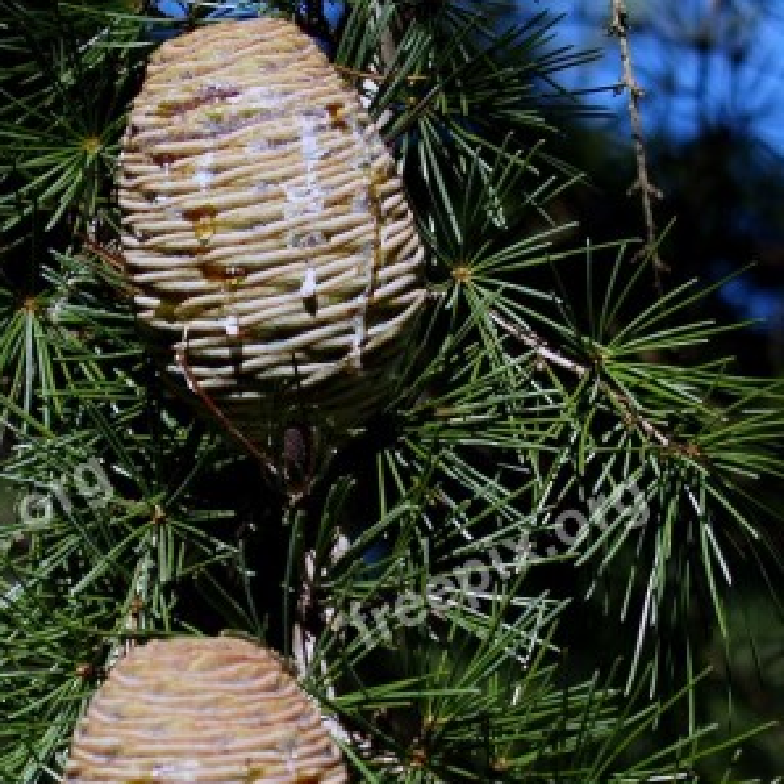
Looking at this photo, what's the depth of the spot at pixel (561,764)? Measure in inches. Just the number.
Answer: 22.4
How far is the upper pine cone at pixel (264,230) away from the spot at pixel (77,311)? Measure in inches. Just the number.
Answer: 2.9
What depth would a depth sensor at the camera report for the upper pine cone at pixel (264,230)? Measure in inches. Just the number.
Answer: 21.9
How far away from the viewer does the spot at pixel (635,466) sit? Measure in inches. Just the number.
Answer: 24.6
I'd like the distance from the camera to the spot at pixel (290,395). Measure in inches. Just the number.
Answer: 22.3
